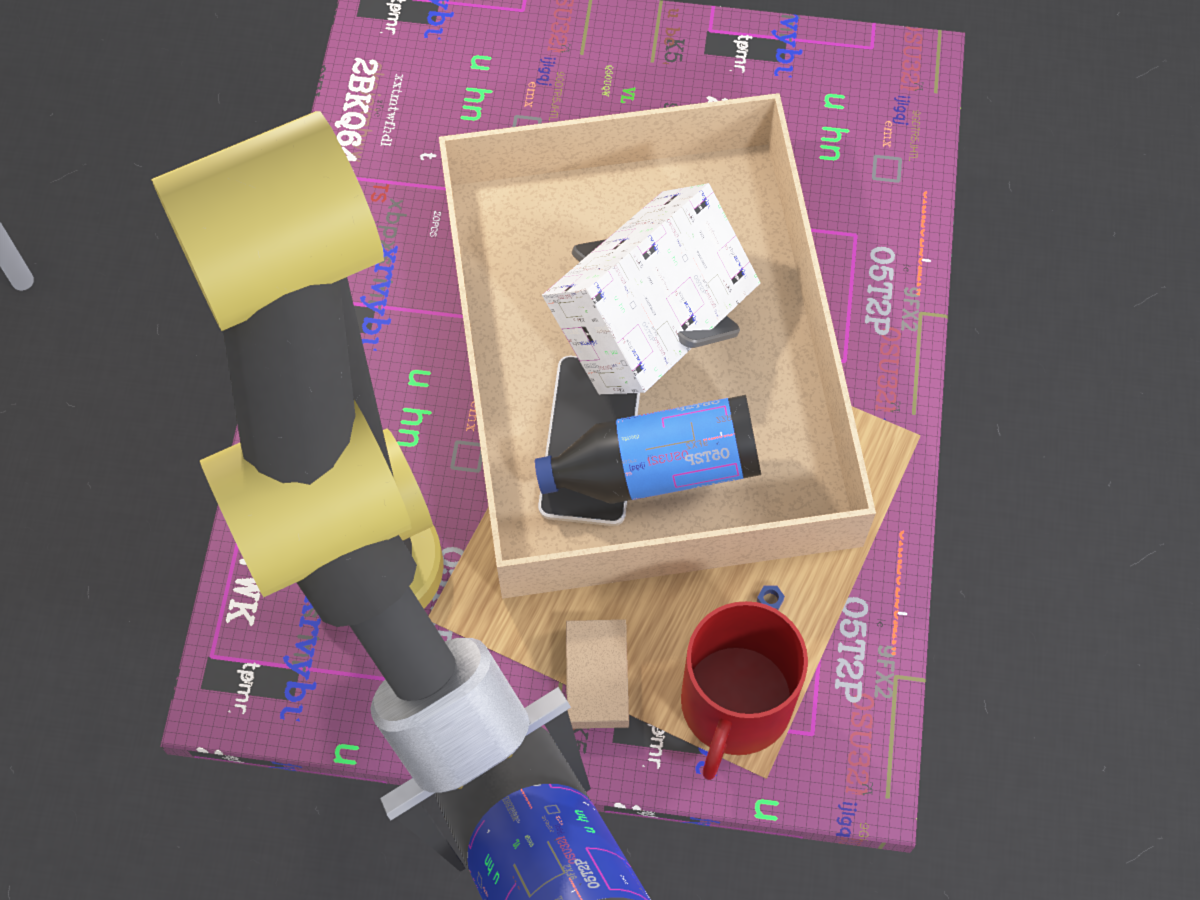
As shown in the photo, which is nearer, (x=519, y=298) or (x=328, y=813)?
(x=519, y=298)

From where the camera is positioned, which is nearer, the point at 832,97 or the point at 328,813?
the point at 832,97

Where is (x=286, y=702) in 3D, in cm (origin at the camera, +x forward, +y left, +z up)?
(140.0, 24.9, -20.1)

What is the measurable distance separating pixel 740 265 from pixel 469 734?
595 mm

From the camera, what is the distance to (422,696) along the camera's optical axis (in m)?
1.010

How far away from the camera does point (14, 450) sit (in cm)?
216.5

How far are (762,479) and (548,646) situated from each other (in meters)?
0.229

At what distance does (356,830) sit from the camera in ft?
6.483

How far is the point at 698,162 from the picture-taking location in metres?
1.597

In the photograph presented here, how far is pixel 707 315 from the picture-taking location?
1460mm

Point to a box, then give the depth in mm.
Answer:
(597, 673), 1386 mm

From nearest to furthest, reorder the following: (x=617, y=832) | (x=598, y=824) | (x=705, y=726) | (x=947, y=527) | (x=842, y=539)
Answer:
(x=598, y=824)
(x=705, y=726)
(x=842, y=539)
(x=617, y=832)
(x=947, y=527)

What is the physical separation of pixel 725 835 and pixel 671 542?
70.5 centimetres

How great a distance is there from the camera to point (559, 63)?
1.646 m

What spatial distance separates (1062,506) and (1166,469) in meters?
0.141

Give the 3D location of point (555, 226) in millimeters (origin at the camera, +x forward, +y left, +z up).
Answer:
(1570, 40, 200)

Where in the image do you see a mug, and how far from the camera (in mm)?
[742,678], 1401 mm

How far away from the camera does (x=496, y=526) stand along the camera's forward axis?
137.8 cm

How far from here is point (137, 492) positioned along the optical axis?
214.2cm
